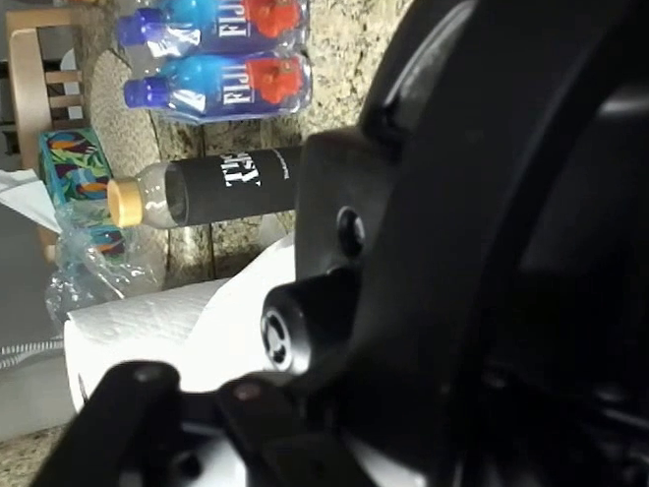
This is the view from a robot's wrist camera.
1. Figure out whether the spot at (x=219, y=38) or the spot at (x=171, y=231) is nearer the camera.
spot at (x=219, y=38)
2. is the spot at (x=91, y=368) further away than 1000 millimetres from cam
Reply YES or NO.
NO
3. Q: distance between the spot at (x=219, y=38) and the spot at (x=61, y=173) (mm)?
468
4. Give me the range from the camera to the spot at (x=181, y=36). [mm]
706
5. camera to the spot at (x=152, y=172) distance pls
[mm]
731
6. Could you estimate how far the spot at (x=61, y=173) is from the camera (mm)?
1073
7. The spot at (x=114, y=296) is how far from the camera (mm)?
929
